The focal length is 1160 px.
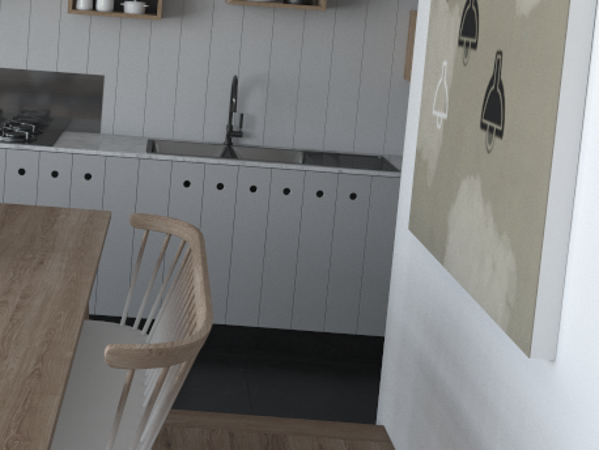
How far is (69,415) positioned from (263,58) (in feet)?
10.5

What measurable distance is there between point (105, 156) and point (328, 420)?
1546mm

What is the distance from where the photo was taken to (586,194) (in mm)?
2497

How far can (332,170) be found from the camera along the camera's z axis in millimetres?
5351

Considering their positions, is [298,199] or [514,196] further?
[298,199]

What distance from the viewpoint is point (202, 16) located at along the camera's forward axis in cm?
570

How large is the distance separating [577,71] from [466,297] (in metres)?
1.02

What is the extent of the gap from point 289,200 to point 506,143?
2.56 meters

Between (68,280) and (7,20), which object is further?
(7,20)

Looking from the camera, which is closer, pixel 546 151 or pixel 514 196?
pixel 546 151

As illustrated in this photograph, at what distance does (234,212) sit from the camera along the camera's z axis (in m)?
5.90

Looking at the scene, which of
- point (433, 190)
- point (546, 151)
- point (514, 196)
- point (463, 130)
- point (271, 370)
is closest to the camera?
point (546, 151)

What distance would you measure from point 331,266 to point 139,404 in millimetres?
2504

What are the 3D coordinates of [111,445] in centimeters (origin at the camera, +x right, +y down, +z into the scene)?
(-39, 46, 246)

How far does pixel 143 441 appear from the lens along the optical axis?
279 centimetres

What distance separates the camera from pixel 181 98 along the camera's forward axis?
5.78 metres

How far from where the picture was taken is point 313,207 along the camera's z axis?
5.38m

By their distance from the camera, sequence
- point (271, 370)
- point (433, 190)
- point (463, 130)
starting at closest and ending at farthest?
1. point (463, 130)
2. point (433, 190)
3. point (271, 370)

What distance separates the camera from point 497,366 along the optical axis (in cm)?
305

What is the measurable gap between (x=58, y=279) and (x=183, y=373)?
665 millimetres

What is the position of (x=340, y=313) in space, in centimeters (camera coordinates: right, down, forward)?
(19, 40, 550)

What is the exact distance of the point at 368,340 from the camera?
5.55 m

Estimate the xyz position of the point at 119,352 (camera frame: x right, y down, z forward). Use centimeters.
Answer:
(-36, 26, 236)
